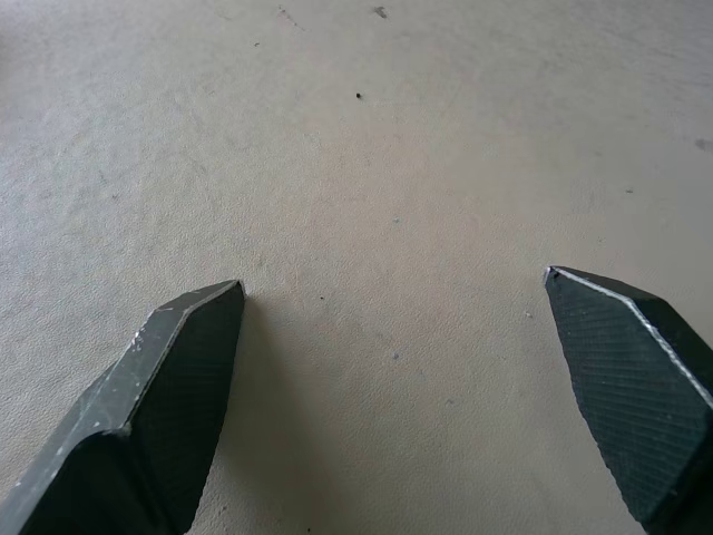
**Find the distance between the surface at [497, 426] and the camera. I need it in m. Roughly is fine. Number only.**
0.09

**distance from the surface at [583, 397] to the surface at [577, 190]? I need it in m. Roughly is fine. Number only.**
0.07

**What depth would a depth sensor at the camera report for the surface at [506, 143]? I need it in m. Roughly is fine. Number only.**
0.14

